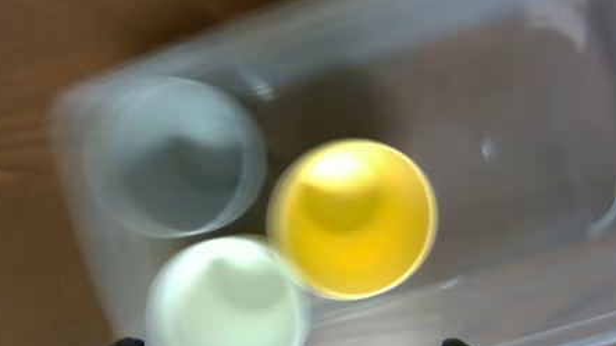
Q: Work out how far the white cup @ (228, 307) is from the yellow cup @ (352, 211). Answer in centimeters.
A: Around 8.0 cm.
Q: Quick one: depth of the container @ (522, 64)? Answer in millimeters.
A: The depth is 290 mm.
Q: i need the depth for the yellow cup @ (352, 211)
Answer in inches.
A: 9.3 in, roughly.
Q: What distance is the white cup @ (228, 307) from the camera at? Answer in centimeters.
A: Around 23.1 cm.
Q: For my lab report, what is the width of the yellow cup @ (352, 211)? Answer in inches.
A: Looks like 3.0 in.
